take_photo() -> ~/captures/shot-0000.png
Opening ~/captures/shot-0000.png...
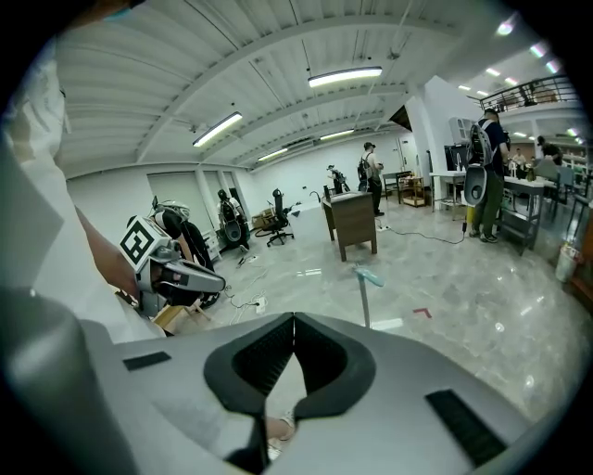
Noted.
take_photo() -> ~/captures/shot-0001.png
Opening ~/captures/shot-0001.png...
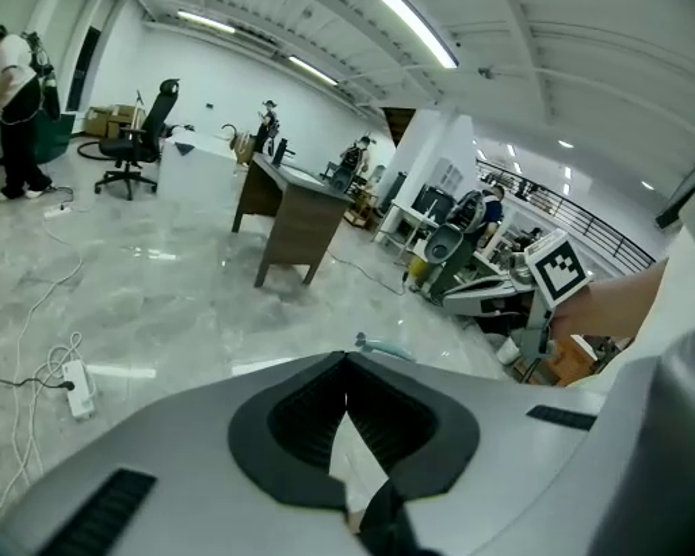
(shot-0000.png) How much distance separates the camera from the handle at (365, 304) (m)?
0.43 m

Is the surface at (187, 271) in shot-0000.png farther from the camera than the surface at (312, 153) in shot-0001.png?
no

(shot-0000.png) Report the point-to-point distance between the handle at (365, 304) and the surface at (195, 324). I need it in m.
1.77 m

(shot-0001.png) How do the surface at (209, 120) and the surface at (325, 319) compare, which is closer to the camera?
the surface at (325, 319)

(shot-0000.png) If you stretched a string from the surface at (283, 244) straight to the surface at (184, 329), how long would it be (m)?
2.17 m

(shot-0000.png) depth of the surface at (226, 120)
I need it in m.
1.79 m

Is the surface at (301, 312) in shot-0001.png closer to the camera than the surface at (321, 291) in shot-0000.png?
no

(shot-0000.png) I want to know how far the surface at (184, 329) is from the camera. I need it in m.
1.18 m

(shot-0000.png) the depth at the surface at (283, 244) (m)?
2.85 m

